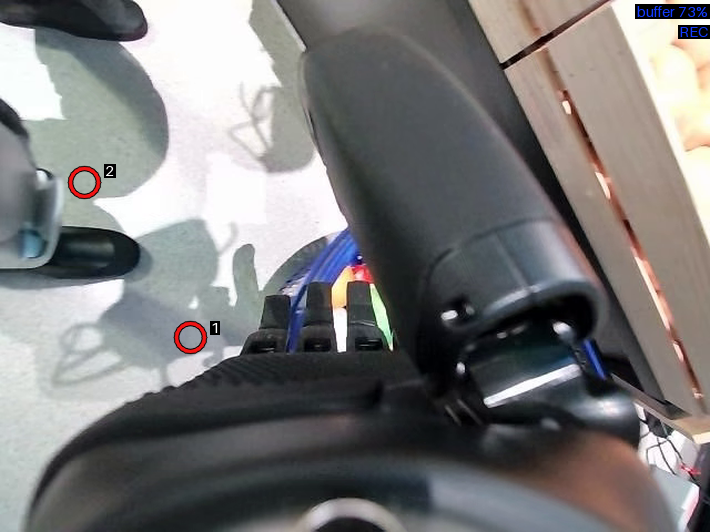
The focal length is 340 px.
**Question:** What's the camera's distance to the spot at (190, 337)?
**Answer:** 19.2 in

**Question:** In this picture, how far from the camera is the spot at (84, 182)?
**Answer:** 17.6 in

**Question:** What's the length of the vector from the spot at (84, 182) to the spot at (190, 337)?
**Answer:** 9.9 in

